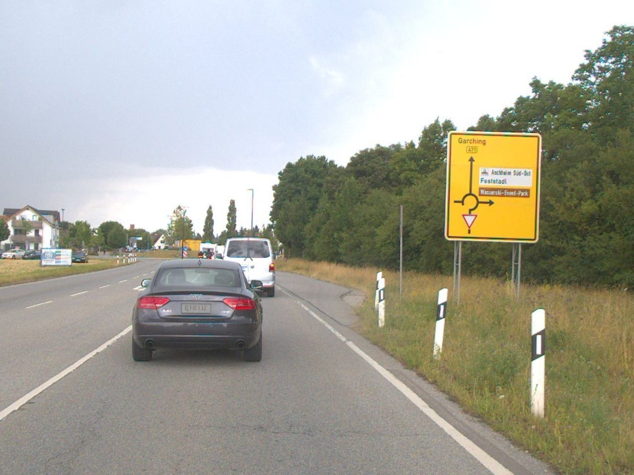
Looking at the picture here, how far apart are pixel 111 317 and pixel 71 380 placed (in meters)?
8.85

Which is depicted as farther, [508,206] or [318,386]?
[508,206]

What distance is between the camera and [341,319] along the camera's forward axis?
19.0 m

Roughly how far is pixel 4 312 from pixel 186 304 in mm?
11036

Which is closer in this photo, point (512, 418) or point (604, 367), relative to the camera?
point (512, 418)

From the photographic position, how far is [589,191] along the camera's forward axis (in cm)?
3025

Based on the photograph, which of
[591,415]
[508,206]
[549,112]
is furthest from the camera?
[549,112]

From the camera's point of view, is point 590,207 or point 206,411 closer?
point 206,411

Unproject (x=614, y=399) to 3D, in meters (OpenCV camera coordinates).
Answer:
(2.91, 1.51, 7.94)

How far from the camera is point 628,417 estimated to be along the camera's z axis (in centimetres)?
699

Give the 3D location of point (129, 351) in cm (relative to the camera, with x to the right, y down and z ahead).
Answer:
(-290, 168, 1214)

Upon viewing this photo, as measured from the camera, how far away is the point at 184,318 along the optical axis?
1018 cm

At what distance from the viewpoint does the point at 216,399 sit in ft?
27.3

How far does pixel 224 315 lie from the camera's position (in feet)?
33.7

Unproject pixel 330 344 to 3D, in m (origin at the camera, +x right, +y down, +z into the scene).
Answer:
(0.22, 1.75, 13.63)

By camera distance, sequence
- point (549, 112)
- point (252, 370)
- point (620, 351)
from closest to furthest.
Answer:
point (252, 370) < point (620, 351) < point (549, 112)

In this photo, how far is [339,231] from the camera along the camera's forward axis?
6827 centimetres

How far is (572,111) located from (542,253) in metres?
21.7

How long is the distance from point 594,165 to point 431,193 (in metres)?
16.0

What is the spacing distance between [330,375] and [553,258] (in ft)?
78.3

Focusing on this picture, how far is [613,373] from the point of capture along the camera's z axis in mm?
10634

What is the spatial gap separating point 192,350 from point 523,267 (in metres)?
25.5

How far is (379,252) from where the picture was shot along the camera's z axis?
57.3 meters
